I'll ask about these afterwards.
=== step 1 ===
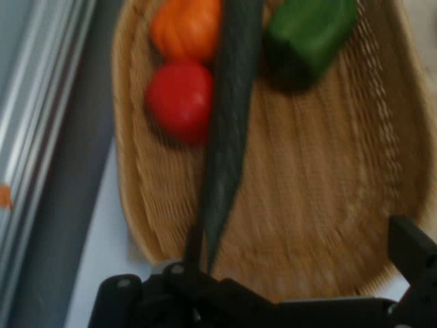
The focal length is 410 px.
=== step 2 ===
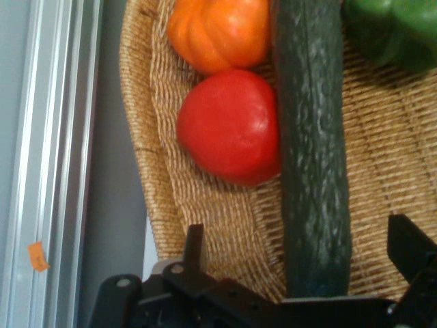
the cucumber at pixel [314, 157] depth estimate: 210 mm.
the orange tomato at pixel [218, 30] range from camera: 249 mm.
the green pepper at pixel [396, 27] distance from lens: 233 mm.
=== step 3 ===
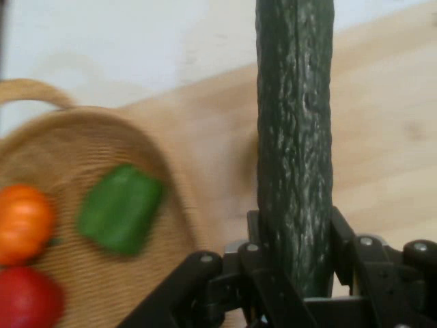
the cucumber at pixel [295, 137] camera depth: 159 mm.
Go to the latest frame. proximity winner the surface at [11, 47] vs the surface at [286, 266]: The surface at [286, 266].
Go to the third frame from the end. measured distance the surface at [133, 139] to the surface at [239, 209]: 121 mm.
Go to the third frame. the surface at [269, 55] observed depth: 167 mm.
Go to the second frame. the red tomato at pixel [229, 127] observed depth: 239 mm.
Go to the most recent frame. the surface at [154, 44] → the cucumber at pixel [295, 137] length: 356 mm.
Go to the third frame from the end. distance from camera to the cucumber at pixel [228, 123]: 342 mm.
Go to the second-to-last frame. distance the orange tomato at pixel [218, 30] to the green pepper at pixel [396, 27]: 101 mm.
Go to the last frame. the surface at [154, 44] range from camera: 475 mm.
